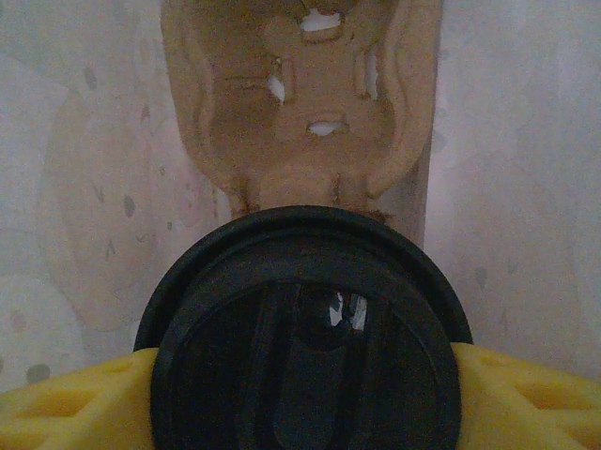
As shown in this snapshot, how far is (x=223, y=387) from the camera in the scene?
3.22 inches

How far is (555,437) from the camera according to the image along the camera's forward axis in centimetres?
5.3

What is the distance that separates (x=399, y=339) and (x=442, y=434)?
0.85 inches

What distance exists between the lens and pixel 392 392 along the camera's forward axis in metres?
0.080

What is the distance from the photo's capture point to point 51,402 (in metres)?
0.070

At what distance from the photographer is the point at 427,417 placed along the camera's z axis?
7.8 centimetres

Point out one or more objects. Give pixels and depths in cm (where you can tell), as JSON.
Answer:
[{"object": "carrier", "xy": [300, 122]}, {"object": "black lid", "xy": [305, 319], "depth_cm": 7.9}]

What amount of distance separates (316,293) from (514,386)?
4.1cm

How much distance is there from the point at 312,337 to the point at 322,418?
0.067ft

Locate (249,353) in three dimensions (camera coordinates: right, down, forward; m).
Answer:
(-0.012, 0.028, 0.081)

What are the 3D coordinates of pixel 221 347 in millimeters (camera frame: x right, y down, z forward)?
(-18, 27, 81)

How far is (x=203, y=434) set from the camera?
0.267ft

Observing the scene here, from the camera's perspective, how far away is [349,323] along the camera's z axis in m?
0.079

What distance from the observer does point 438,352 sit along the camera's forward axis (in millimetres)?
80
